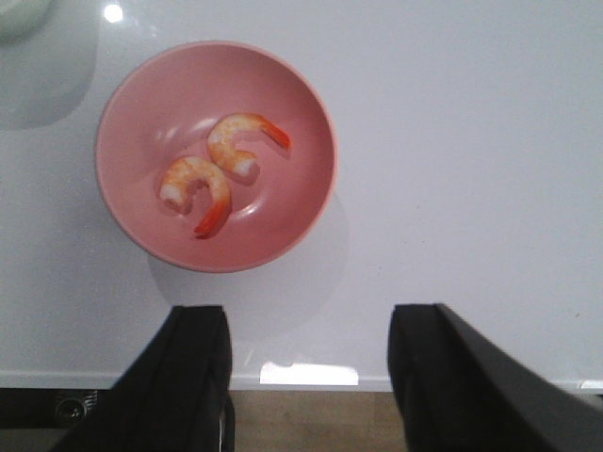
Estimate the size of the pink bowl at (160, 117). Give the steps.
Actual size ≈ 13.7 cm
Edges: (96, 156), (335, 156)
Apparent size = 335 - 96 = 239 px
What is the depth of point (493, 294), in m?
0.34
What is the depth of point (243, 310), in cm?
31.9
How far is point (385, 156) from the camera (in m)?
0.35
